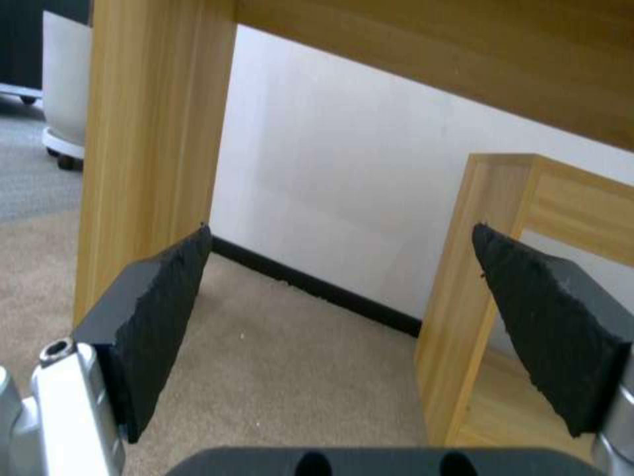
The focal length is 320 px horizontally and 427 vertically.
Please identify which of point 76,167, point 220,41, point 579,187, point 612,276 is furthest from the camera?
point 76,167

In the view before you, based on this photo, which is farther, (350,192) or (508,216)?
(350,192)

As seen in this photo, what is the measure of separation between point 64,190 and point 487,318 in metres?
1.505

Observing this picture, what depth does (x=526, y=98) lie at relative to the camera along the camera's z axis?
709mm

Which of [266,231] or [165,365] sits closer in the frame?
[165,365]

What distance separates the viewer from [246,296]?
3.269 ft

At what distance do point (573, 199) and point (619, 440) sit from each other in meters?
0.584

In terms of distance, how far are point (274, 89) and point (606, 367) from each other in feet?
3.617

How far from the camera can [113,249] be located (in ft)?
1.822

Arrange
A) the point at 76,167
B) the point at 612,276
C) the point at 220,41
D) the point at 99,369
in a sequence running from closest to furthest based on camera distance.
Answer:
the point at 99,369 < the point at 220,41 < the point at 612,276 < the point at 76,167

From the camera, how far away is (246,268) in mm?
1169

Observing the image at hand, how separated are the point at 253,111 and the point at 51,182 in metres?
0.893

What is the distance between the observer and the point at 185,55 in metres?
0.628

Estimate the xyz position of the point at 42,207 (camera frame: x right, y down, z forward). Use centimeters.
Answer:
(-93.2, -7.4, 108.7)

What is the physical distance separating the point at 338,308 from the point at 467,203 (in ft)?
1.645

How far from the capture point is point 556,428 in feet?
2.310

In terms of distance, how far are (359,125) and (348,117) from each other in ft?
0.140

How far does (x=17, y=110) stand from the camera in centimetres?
216.0

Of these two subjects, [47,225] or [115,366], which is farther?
[47,225]

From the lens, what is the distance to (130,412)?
7.2 centimetres

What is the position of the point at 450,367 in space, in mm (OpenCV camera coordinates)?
(284, 208, 676)

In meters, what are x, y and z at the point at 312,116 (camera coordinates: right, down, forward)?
(-0.015, -0.302, 1.072)

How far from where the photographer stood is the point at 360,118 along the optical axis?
1.045 m
